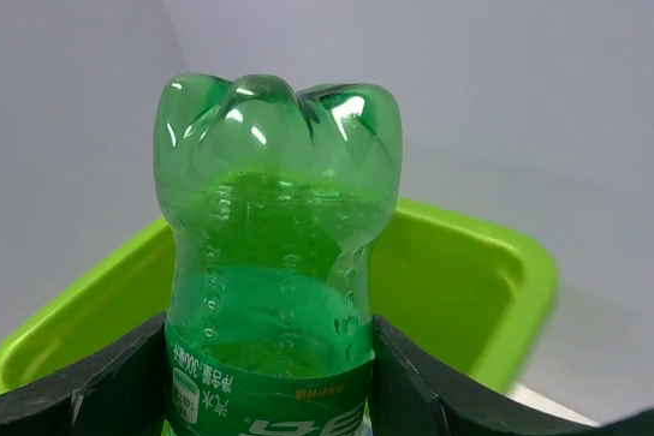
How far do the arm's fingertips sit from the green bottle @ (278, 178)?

60 mm.

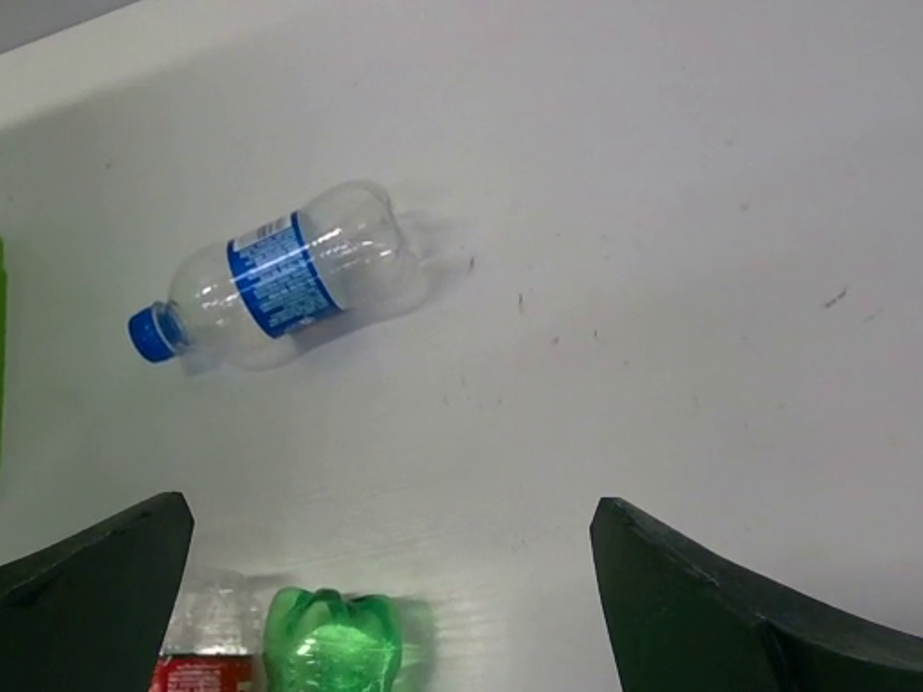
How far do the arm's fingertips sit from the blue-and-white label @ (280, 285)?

230 mm.

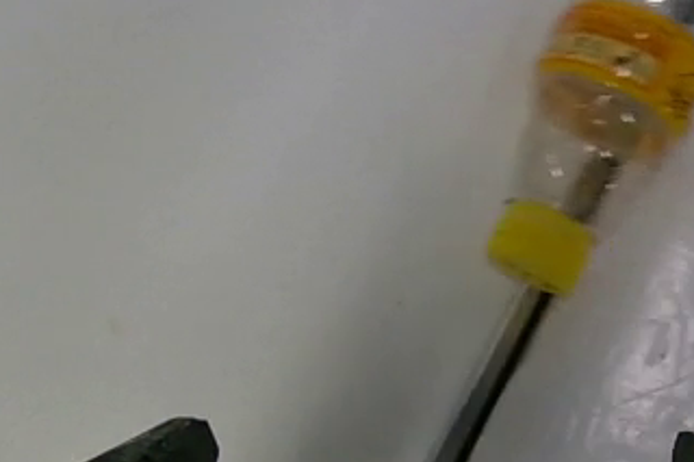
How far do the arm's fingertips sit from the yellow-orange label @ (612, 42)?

167 mm.

